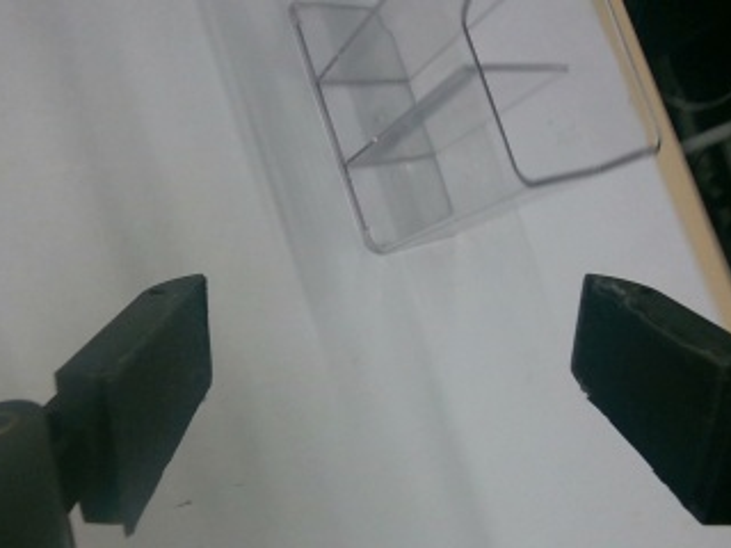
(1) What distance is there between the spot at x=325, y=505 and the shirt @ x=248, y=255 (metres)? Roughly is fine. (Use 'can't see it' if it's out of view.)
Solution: can't see it
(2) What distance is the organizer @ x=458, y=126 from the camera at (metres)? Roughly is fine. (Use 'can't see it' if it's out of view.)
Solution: Roughly 0.16 m.
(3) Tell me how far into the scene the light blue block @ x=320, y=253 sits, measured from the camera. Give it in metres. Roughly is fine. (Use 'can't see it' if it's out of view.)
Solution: can't see it
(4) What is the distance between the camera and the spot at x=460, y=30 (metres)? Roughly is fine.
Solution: Roughly 0.16 m.
